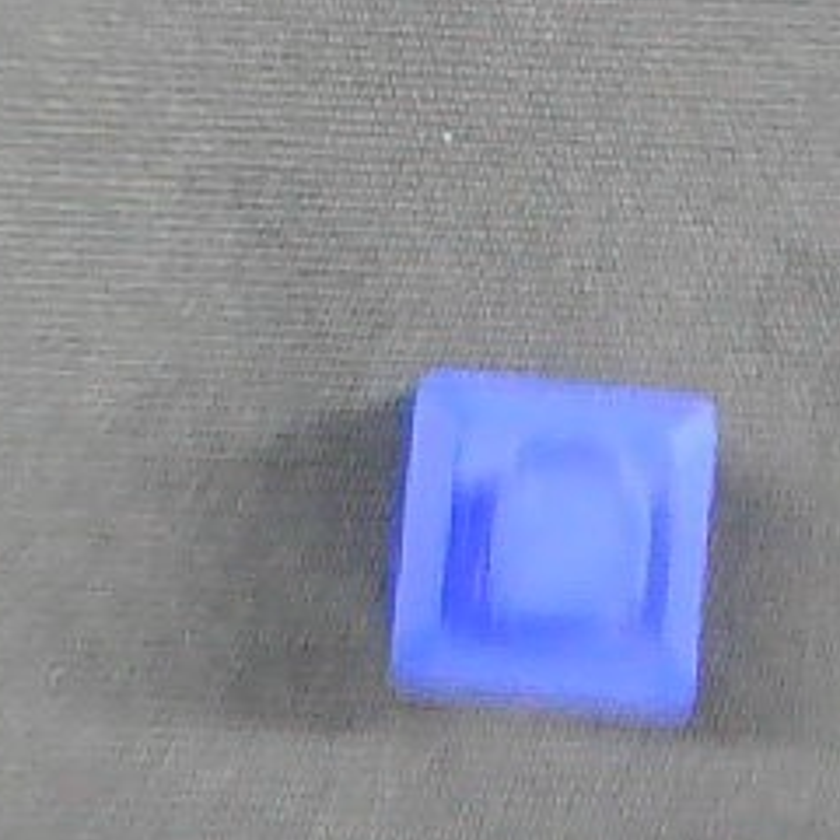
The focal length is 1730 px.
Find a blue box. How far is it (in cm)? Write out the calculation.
Position in the image: (554, 498)
Edge pixels: (539, 704), (568, 384)
Span in pixels = √((568 − 539)² + (704 − 384)²) = 321 px
Physical span ≈ 4.8 cm
Distance from the camera = focal length × physical span / span in pixels = 1730 × 4.8 / 321 = 25.9 cm
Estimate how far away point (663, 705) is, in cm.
25.8
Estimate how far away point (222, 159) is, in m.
0.337
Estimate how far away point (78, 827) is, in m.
0.325
